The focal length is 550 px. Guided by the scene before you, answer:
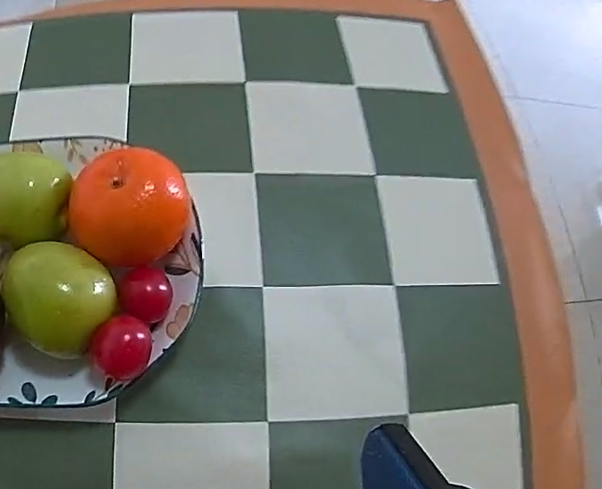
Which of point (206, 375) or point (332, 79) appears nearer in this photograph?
point (206, 375)

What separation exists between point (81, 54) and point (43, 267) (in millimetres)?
199

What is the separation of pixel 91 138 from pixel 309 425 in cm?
20.3

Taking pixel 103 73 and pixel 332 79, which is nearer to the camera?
pixel 103 73

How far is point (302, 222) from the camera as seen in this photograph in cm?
33.1

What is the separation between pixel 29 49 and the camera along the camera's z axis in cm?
35.5

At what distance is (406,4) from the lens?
1.437ft

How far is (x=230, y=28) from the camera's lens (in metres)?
0.391

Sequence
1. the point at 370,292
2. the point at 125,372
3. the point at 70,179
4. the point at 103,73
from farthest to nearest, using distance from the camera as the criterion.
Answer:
the point at 103,73 → the point at 370,292 → the point at 70,179 → the point at 125,372

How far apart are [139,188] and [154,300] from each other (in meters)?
0.054

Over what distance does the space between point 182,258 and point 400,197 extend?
149mm

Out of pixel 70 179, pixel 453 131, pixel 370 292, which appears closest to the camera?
pixel 70 179

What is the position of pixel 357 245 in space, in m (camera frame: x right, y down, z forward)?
(0.034, 0.000, 0.331)

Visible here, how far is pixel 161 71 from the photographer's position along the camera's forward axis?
36.2 cm

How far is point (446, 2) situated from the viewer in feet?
1.471

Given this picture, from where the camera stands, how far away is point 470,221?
1.161 feet

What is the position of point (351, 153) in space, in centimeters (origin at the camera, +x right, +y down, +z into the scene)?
(3.5, -5.9, 35.9)

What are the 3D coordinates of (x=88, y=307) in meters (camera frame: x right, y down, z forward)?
(-0.096, 0.028, 0.236)

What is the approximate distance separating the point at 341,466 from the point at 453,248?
150 millimetres

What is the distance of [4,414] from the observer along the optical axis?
251 mm

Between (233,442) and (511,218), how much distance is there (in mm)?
233

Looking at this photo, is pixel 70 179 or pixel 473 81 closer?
pixel 70 179

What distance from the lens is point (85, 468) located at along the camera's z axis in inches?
9.79
